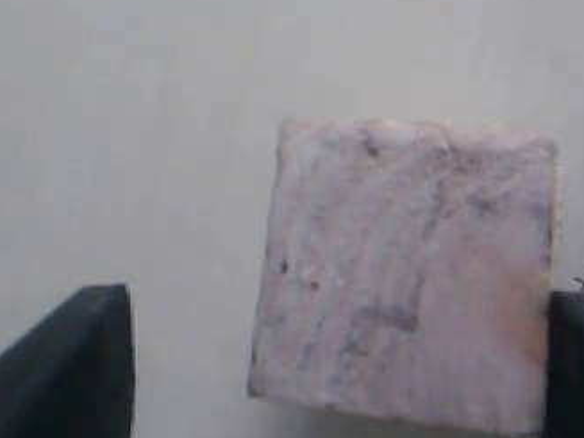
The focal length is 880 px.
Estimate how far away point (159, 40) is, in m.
0.38
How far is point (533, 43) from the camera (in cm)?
35.9
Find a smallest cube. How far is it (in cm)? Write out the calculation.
Location: (408, 276)
Edges: (392, 417), (430, 123)
Apparent size = √((430 − 392)² + (417 − 123)²) = 296 px
Physical size ≈ 4.0 cm
Distance from the camera = focal length × physical size ÷ apparent size = 880 × 4.0 ÷ 296 = 11.9 cm
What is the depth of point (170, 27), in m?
0.38
